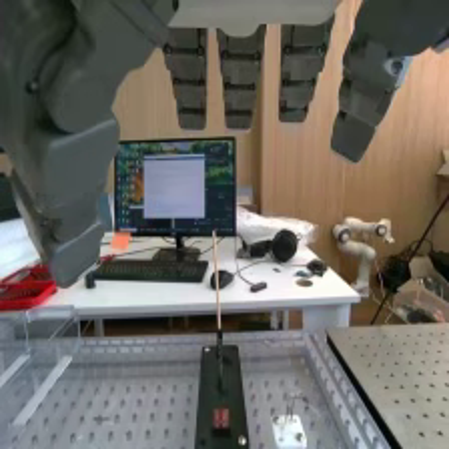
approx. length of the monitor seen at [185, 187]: 0.5 m
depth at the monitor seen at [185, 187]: 1.2 m
